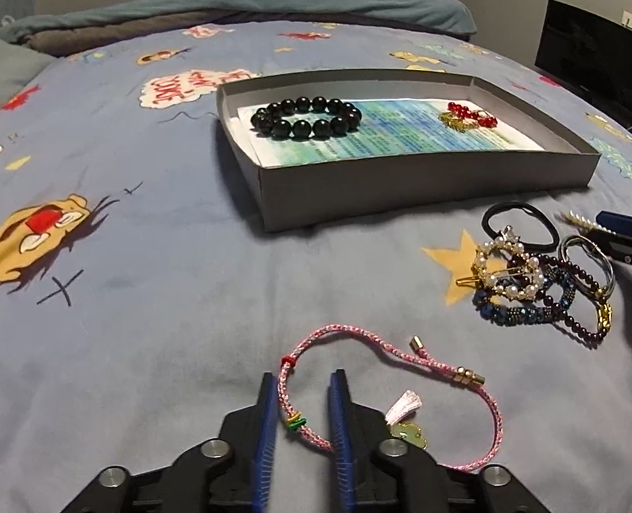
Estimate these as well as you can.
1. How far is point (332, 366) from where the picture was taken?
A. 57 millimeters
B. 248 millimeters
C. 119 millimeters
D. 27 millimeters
C
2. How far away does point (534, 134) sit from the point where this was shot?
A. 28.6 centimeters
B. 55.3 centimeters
A
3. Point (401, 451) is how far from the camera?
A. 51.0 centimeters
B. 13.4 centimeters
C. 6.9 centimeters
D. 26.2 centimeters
C
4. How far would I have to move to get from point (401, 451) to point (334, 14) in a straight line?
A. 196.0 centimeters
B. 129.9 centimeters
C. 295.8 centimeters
B
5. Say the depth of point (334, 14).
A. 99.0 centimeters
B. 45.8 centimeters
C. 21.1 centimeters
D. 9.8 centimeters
A
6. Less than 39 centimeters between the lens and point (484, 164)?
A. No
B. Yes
B
